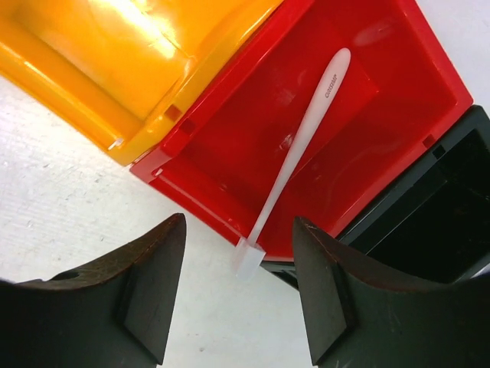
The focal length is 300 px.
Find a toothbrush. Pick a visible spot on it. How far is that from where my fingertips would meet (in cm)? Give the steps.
Where the fingertips would meet: pixel (237, 221), depth ≈ 14.9 cm
Toothbrush: pixel (249, 254), depth ≈ 20.2 cm
Forward = object depth − fingertip depth = 20.2 − 14.9 = 5.3 cm
Right of the fingertips ≈ 0.7 cm
Down from the fingertips ≈ 2.9 cm
Straight-line distance = √(forward² + right² + down²) = √(5.3² + 0.7² + 2.9²) = 6.1 cm
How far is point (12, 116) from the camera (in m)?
0.204
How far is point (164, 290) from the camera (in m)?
0.108
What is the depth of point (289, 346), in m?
0.340
